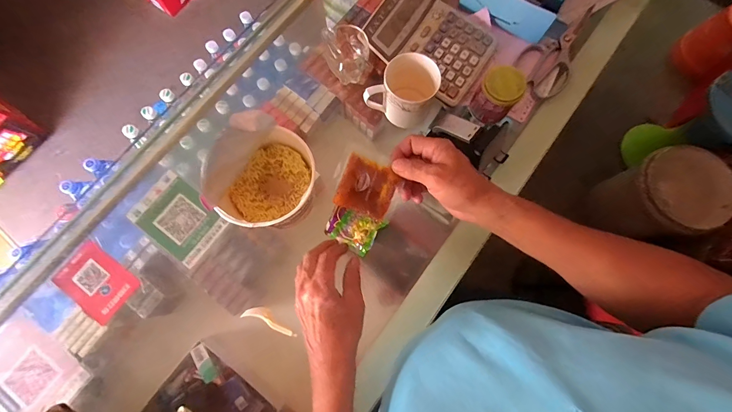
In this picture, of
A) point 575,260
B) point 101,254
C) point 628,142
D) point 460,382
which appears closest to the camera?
point 460,382

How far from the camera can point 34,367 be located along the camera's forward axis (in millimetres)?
472

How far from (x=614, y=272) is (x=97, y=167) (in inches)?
42.00

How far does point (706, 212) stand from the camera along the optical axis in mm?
1288

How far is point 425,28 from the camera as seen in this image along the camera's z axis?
562 millimetres

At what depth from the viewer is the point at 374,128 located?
765 millimetres

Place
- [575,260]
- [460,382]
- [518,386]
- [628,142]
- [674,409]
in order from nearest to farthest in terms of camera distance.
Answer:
[674,409], [518,386], [460,382], [575,260], [628,142]

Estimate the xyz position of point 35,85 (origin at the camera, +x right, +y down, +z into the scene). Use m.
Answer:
(-1.792, -0.654, 1.799)

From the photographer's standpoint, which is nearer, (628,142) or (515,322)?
(515,322)

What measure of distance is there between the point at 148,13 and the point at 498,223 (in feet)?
7.49

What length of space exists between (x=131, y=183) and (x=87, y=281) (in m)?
0.17

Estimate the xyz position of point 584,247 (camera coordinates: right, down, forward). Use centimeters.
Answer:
(23.4, 4.5, 35.5)

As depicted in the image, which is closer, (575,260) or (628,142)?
(575,260)

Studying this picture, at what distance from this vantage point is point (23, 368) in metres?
0.47

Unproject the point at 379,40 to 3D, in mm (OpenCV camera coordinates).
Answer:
(22, -272, 544)

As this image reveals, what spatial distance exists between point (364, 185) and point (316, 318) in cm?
16.5

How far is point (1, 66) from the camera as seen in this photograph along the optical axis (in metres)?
1.68

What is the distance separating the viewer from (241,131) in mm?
366

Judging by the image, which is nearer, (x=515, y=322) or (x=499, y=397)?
(x=499, y=397)

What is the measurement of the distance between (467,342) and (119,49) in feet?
7.77

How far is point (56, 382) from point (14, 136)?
5.009 ft

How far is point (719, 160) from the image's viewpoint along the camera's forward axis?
114.6 centimetres

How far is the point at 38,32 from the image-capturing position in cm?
171.7
